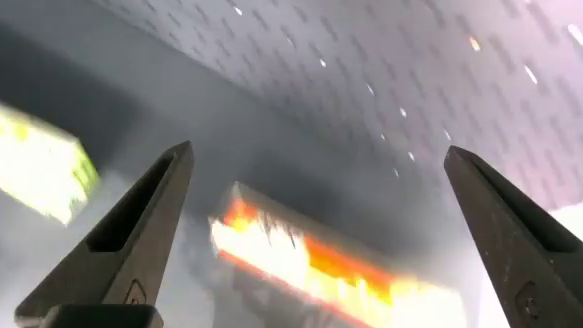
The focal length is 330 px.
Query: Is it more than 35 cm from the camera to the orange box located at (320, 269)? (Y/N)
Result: N
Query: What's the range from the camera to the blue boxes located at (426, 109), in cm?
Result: no blue boxes in this image
